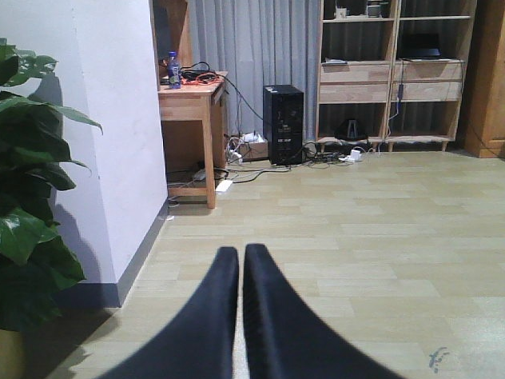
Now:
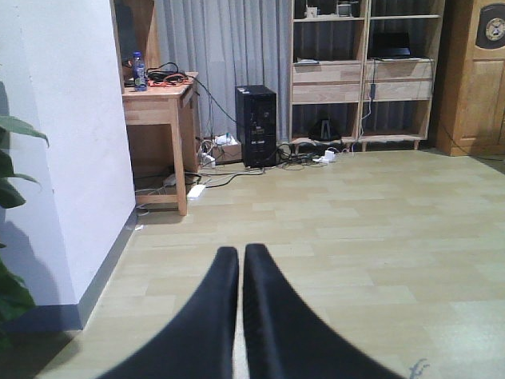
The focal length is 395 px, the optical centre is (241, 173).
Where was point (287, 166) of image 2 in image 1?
[312, 164]
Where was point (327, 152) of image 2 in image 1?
[353, 151]
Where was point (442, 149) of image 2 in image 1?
[470, 151]
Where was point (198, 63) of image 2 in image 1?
[228, 63]
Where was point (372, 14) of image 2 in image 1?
[402, 15]
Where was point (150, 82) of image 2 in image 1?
[183, 81]
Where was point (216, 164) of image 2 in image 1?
[243, 161]
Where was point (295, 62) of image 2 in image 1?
[323, 62]
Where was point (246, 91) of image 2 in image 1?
[274, 90]
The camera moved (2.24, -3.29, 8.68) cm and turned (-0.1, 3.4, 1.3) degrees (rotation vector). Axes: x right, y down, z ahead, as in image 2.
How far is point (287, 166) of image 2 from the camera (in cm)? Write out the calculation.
Match in image 1: (312, 164)
Lens distortion: small
Corrected for the turn = (312, 164) rotated by (0.1, -3.4, -1.3) degrees = (288, 162)
Parallax in y = 162 - 166 = -4 px, too small to triangulate
Estimated depth ≈ 317.4 cm
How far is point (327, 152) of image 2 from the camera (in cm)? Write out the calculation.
Match in image 1: (353, 151)
Lens distortion: small
Corrected for the turn = (353, 151) rotated by (0.1, -3.4, -1.3) degrees = (328, 148)
Parallax in y = 148 - 152 = -4 px, too small to triangulate
Estimated depth ≈ 326.0 cm
